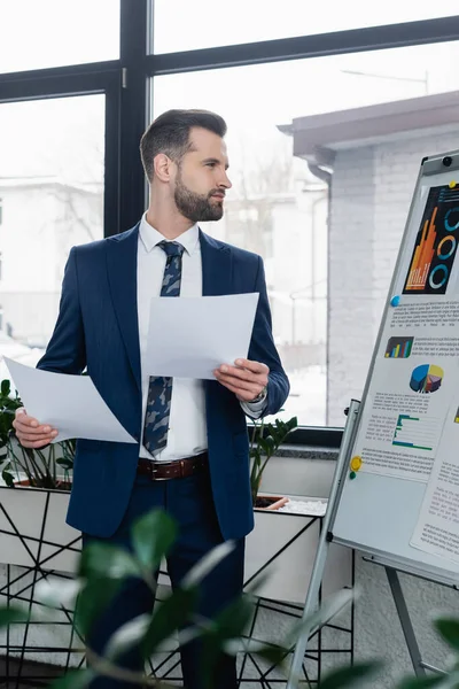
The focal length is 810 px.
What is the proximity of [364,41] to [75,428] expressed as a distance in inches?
67.8

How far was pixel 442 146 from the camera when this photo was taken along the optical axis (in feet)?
8.49

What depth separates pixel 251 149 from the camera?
286 centimetres

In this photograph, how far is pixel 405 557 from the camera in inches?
67.7

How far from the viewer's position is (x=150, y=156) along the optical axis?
1945 mm

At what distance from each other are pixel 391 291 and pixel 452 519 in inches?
23.3

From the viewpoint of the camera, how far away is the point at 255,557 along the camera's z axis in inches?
92.2

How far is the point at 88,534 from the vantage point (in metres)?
1.80

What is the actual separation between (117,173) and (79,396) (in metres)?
1.60

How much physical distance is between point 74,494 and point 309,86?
1681 mm

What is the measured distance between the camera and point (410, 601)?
2.48m

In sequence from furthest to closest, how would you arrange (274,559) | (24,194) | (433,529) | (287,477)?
(24,194), (287,477), (274,559), (433,529)

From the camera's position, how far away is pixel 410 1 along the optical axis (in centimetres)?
265

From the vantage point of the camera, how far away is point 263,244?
285cm

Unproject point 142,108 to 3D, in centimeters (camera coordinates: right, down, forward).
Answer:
(-32, -87, 299)

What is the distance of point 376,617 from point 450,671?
236 cm

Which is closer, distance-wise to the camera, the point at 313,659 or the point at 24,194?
the point at 313,659

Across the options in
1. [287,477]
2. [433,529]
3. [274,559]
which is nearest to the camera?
[433,529]

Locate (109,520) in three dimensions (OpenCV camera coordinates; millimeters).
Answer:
(-263, 386, 1770)

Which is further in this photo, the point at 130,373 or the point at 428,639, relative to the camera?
the point at 428,639

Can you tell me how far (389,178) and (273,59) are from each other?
62 cm

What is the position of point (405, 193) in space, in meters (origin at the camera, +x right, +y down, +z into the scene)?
(0.57, -0.49, 2.63)

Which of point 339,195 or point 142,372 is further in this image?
point 339,195
